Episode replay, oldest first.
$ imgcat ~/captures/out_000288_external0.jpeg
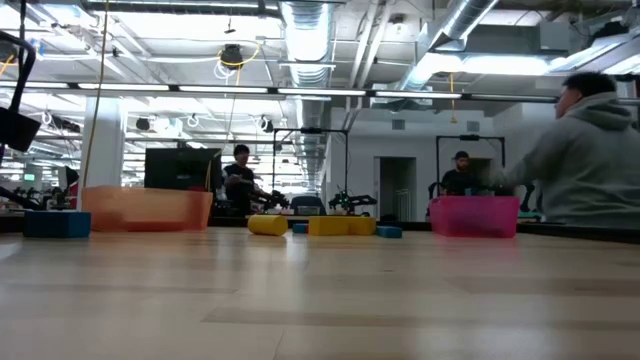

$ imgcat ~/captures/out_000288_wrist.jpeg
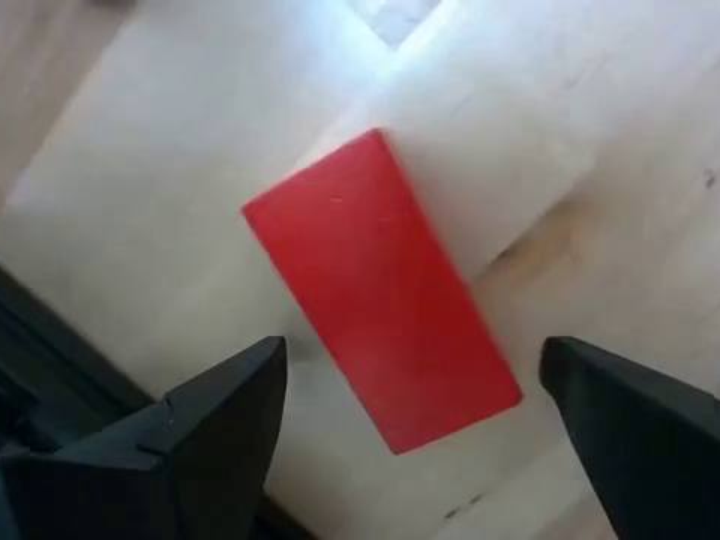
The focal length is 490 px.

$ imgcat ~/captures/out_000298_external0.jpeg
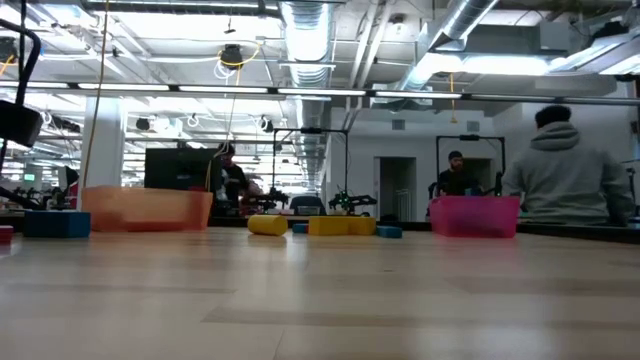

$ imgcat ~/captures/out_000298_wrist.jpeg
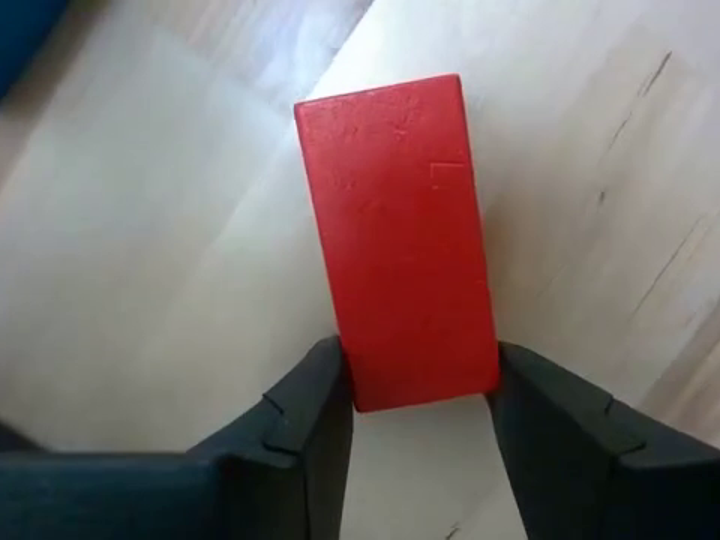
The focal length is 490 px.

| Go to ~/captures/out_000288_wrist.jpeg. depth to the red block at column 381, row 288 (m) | 0.090 |
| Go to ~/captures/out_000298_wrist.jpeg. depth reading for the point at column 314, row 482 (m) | 0.065 |
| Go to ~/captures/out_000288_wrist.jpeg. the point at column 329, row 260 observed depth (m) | 0.089 |
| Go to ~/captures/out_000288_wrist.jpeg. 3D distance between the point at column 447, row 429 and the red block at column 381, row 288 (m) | 0.033 |
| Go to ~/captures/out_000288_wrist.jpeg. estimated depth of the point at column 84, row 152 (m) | 0.102 |
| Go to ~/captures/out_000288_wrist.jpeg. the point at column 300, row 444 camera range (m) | 0.116 |
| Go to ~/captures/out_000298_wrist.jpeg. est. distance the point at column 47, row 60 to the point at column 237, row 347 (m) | 0.070 |
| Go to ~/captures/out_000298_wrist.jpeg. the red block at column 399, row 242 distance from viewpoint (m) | 0.086 |
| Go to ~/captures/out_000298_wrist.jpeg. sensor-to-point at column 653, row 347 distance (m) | 0.104 |
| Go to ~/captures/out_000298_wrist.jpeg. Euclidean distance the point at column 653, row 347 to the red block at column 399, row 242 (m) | 0.063 |
